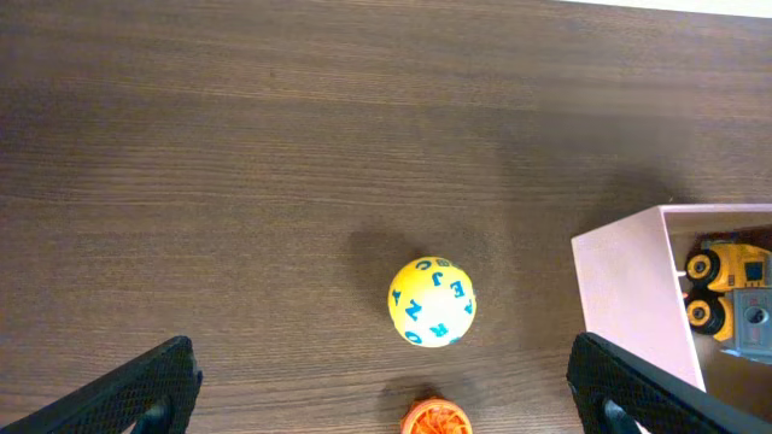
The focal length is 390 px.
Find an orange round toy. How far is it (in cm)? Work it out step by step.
Pixel: (436, 416)
Endpoints: (407, 415), (466, 415)
Size in pixels = 466 − 407 = 59 px
Physical size ≈ 4.4 cm
Depth = focal length × physical size / size in pixels = 390 × 4.4 / 59 = 29.1 cm
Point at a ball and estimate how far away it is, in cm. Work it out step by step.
Pixel: (432, 301)
Endpoints: (432, 257), (432, 346)
Size in pixels = 346 − 257 = 89 px
Physical size ≈ 6.3 cm
Depth = focal length × physical size / size in pixels = 390 × 6.3 / 89 = 27.6 cm
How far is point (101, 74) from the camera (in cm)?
35.5
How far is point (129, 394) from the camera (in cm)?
7.1
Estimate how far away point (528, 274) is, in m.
0.35
